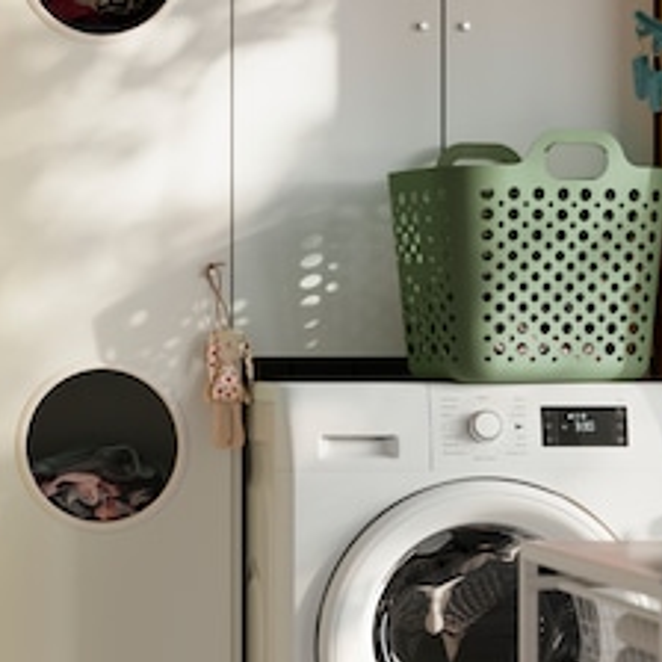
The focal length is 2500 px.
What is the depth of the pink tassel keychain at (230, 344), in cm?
443.8
